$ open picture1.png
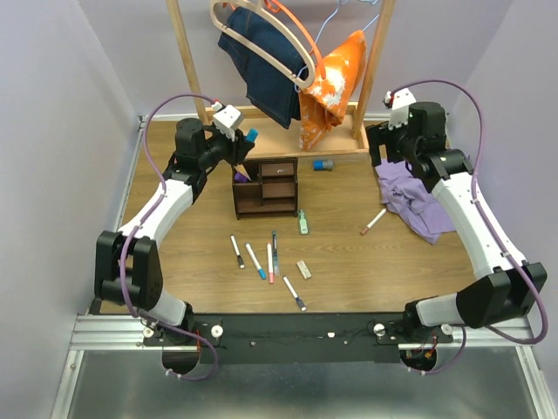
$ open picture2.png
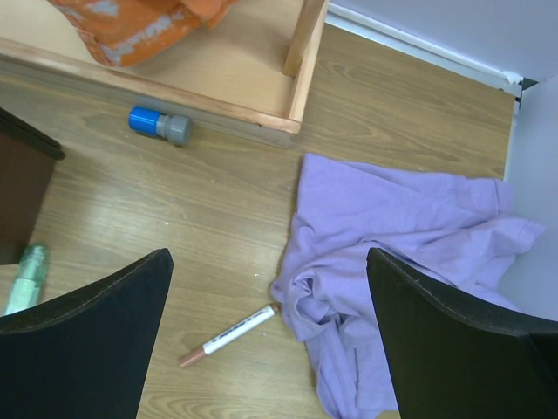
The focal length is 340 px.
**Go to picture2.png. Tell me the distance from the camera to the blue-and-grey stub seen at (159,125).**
15.1in

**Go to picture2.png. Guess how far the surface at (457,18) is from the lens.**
18.0in

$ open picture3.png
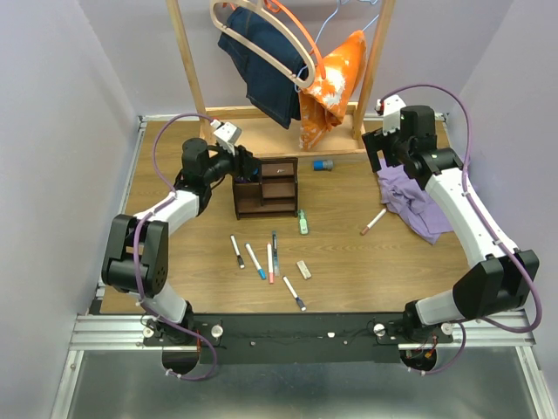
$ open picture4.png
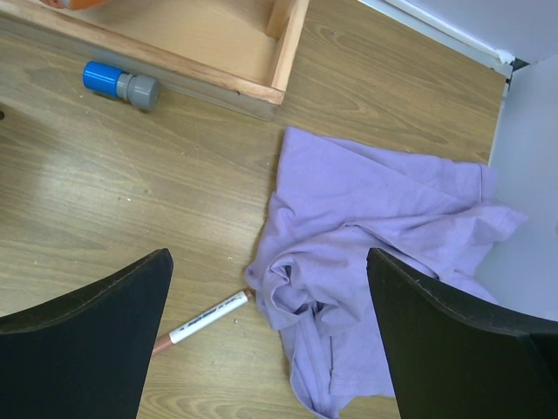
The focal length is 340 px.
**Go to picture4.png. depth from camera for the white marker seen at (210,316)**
14.0in

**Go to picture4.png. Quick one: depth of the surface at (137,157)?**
13.9in

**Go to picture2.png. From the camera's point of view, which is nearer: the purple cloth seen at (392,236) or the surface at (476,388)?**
the surface at (476,388)

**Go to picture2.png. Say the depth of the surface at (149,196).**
15.7in

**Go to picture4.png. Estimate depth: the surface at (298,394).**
14.5in

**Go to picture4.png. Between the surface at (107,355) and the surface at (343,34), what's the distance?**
17.4in

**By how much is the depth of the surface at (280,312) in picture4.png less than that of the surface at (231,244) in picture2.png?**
2.9in

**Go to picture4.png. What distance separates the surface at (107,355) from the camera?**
3.7in

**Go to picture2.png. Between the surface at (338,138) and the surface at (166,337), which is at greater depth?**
the surface at (338,138)

